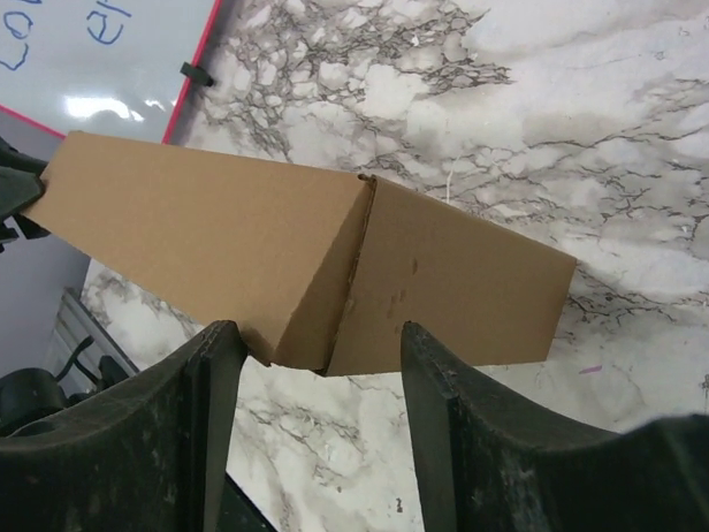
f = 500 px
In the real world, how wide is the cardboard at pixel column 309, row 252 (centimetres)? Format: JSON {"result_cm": 6}
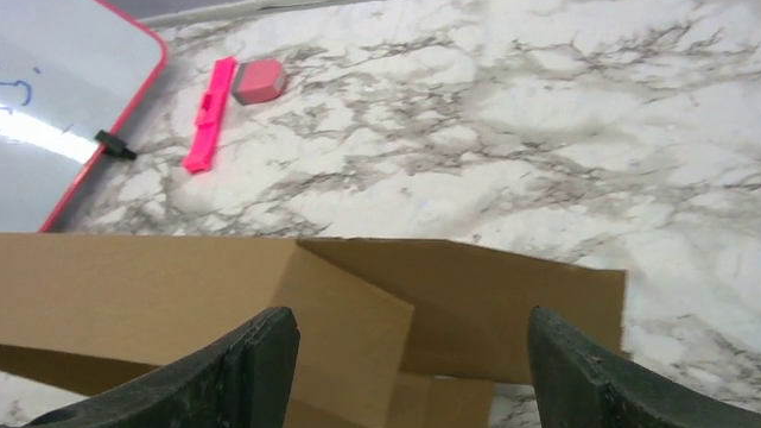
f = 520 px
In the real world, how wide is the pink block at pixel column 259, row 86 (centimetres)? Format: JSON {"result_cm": 6}
